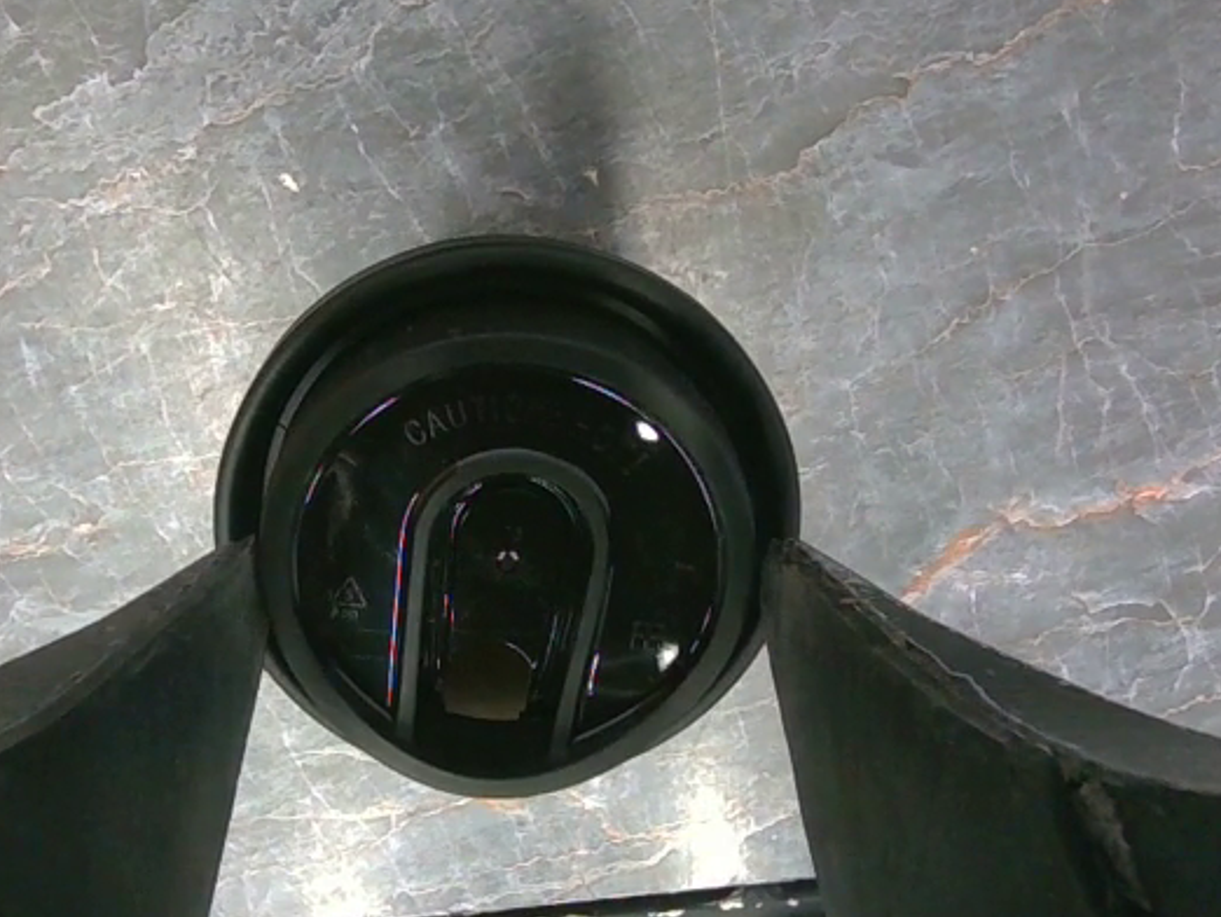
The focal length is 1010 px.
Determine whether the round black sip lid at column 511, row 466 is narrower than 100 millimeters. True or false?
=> True.
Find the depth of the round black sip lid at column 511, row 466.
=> ~137 millimeters.
